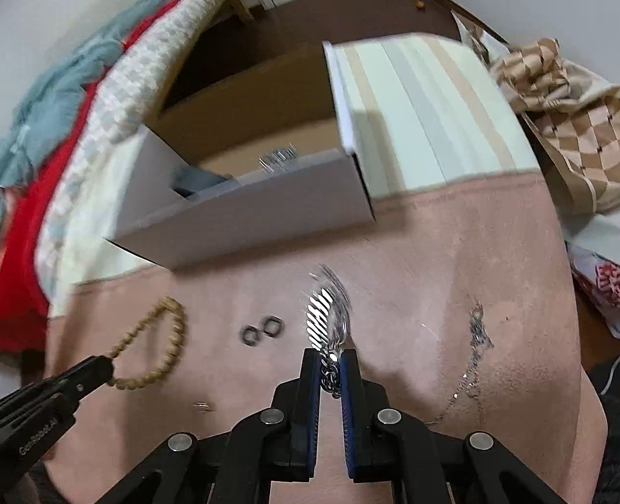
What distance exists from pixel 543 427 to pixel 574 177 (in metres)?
0.449

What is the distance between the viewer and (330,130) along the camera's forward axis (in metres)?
0.238

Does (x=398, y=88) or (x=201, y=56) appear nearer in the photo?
(x=398, y=88)

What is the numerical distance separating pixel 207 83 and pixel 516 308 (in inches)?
63.79

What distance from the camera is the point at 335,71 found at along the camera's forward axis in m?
0.163

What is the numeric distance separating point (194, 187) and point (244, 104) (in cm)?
9.3

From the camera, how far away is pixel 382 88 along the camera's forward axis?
24.1 centimetres

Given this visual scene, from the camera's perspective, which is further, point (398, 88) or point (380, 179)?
point (398, 88)

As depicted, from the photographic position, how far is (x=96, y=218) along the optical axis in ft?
1.084

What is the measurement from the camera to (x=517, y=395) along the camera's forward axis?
0.400 feet

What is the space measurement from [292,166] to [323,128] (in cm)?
12.0

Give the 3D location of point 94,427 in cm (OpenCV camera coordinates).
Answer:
(-23.6, 17.6, 21.3)

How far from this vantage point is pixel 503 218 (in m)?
0.163

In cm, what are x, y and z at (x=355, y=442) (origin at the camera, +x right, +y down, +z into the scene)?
(1.1, 4.7, 6.3)

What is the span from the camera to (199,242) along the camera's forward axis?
0.202 m

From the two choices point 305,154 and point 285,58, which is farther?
point 305,154

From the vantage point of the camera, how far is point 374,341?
163mm

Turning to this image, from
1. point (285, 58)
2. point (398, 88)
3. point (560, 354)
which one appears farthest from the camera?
point (398, 88)

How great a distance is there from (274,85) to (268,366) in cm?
21.1

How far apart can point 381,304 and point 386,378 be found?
0.044m

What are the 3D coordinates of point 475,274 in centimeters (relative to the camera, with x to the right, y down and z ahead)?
(9.8, 1.1, 15.8)

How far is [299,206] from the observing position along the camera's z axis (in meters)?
0.173

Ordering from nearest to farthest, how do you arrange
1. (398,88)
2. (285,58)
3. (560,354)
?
(560,354) → (285,58) → (398,88)
